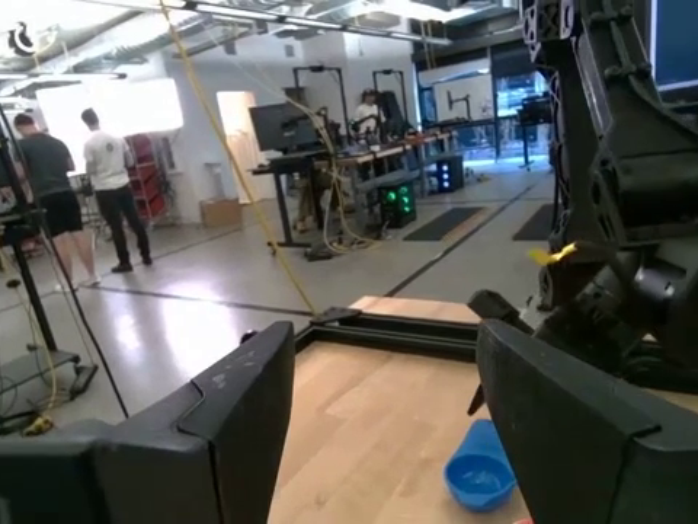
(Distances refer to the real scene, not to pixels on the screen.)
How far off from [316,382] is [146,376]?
2.429m

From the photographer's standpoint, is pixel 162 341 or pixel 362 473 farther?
pixel 162 341

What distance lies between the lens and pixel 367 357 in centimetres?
64.3

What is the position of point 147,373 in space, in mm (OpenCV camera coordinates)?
(-1181, 652, 2726)

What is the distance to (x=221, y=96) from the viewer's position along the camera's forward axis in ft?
17.669

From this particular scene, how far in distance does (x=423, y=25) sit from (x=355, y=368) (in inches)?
226.49

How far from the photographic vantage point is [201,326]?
331.6cm

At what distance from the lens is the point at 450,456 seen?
0.433 m

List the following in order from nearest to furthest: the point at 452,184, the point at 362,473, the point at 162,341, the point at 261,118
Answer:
the point at 362,473
the point at 162,341
the point at 261,118
the point at 452,184

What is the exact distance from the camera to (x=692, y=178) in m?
0.327

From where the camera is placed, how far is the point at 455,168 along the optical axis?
5.952 meters

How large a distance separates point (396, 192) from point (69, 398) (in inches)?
147.08

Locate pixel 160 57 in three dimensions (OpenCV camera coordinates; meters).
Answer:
(-2.168, -2.350, 5.376)

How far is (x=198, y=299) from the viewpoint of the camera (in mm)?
3900

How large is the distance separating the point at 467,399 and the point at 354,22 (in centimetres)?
573.4

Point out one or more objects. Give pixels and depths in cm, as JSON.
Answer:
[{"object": "blue cup", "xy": [480, 476], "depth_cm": 38.4}]

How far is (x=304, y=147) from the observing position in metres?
4.684

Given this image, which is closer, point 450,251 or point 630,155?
point 630,155
